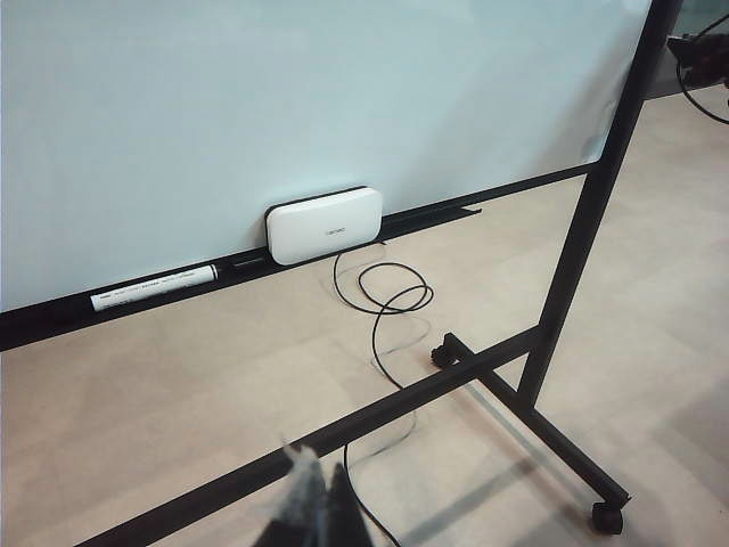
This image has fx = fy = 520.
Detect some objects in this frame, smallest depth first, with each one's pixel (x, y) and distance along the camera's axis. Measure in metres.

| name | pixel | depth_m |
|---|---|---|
| whiteboard with black frame | [140, 137] | 0.415 |
| white marker | [121, 295] | 0.462 |
| white rectangular device | [304, 229] | 0.517 |

